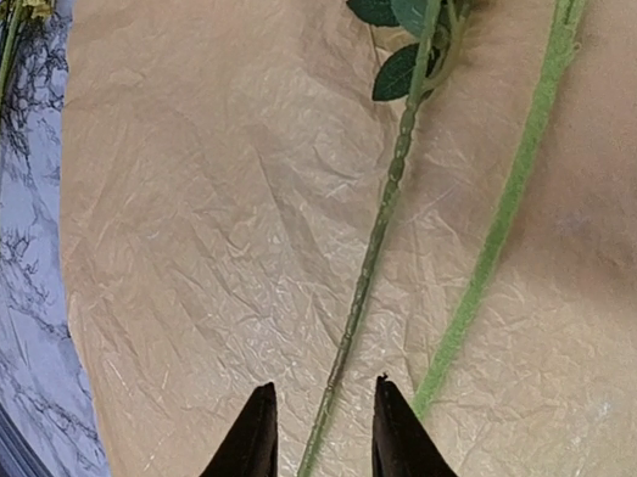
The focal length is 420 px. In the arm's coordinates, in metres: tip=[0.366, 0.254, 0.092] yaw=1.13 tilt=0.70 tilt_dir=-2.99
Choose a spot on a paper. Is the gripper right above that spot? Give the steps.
Paper: at (228, 140)
Where the gripper would land: (403, 336)
Gap right in the image ≈ -0.086 m
Gap up in the image ≈ 0.092 m
Image right, in the arm's axes = (cos(yaw), sin(yaw)) = (cos(1.13), sin(1.13)) = (0.427, 0.904)
Image up, in the arm's axes = (-sin(yaw), cos(yaw)) = (-0.904, 0.427)
Move = gap right × image right + gap up × image up = -0.086 × (0.427, 0.904) + 0.092 × (-0.904, 0.427) = (-0.120, -0.038) m
Target = tip + move = (0.366, 0.254) + (-0.120, -0.038) = (0.246, 0.216) m
Distance to move = √((-0.120)² + (-0.038)²) = 0.126 m
Lined up (within 0.02 m)? 0.126 ≥ 0.02, so no
